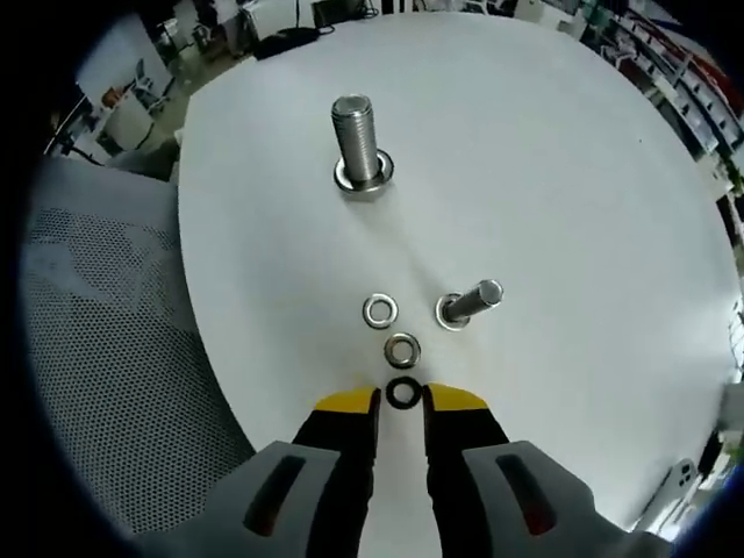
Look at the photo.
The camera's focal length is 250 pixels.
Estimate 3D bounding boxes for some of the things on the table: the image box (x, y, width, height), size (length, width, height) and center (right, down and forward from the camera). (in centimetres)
silver metal bolt: [331, 94, 49, 89]; [2.0, 1.9, 6.8]; [-0.7, -6.8, 12.3] cm
silver metal bolt: [435, 280, 68, 51]; [2.0, 1.6, 6.1]; [4.1, 1.2, 10.2] cm

